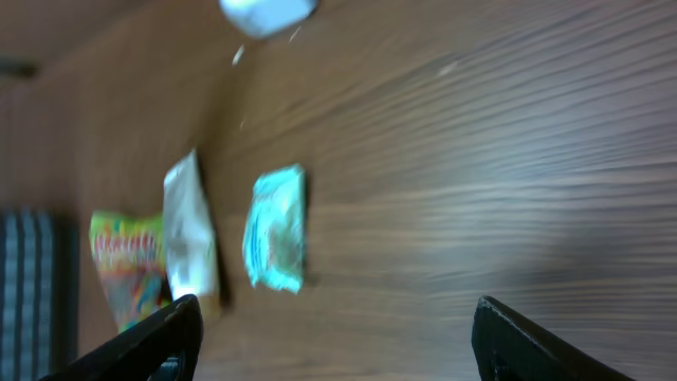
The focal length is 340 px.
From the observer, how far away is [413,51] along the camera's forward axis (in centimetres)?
32.6

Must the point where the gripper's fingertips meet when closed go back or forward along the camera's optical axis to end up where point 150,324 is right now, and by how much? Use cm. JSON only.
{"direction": "back", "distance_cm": 2.1}

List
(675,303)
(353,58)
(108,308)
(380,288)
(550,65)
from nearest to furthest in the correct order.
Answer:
(675,303), (550,65), (380,288), (353,58), (108,308)

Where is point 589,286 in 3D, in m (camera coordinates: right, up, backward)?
(0.186, -0.071, -0.248)

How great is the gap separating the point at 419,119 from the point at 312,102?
12.4cm

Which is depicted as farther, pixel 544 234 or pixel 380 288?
pixel 380 288

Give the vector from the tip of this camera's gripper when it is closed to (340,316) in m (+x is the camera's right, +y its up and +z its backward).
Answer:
(0.005, -0.096, -0.254)

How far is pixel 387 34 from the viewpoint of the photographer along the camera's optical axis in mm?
340

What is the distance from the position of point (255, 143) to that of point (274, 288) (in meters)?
0.174

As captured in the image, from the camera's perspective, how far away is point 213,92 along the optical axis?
1.520ft

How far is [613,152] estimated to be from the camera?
0.246 meters

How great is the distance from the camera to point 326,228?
0.363 m

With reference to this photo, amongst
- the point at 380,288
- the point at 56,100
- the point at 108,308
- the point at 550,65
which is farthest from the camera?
the point at 56,100

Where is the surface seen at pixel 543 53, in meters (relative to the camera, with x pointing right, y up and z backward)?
(0.166, 0.108, -0.271)

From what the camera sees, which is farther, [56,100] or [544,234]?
[56,100]

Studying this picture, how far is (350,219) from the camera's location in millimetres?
349

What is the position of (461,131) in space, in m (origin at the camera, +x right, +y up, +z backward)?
(0.111, 0.050, -0.299)

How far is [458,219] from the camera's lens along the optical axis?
0.297m

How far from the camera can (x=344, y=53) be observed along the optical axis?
0.364m

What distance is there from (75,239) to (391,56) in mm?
650

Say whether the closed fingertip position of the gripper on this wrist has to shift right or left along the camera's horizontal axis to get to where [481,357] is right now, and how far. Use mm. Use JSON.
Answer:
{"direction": "right", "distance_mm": 39}

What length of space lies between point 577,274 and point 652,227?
57 mm

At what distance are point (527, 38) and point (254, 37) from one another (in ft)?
1.013

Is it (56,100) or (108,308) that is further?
(56,100)

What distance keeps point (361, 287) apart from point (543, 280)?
0.157 meters

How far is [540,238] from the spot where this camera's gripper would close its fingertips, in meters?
0.234

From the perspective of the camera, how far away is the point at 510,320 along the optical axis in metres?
0.076
